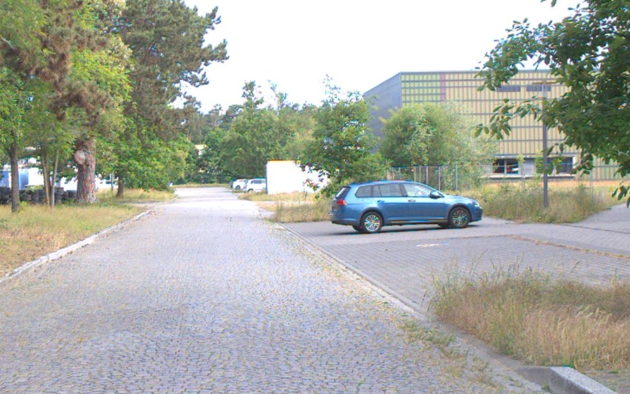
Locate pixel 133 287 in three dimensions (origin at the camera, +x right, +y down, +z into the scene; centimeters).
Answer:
(-277, 131, 1556)

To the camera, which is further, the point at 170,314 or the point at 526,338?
the point at 170,314

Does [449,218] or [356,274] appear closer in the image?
[356,274]

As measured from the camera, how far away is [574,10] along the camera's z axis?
979 centimetres

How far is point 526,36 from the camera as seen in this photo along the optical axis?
10.6m

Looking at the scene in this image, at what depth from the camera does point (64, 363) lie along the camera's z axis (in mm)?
8983

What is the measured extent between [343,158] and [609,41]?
32.0m

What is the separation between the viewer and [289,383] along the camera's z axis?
804 centimetres

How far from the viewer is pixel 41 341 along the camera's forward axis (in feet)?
33.7

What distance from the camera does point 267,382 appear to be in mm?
7921

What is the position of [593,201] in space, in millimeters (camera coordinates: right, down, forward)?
(9623, 136, 36701)

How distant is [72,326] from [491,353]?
15.0 ft

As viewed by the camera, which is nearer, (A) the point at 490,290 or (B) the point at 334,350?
(B) the point at 334,350

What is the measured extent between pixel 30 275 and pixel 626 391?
13.7 meters

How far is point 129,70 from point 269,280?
29.2 metres

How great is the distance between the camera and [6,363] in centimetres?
901

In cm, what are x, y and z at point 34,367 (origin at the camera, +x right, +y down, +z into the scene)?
(-240, 139, 869)

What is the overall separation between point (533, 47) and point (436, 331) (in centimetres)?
303

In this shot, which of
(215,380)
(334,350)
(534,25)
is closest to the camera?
(215,380)

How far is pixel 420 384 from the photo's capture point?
8.09 meters

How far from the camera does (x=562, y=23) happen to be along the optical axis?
403 inches

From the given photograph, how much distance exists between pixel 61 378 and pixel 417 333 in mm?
4108

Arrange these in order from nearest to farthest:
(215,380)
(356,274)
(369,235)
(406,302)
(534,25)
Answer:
(215,380) < (534,25) < (406,302) < (356,274) < (369,235)
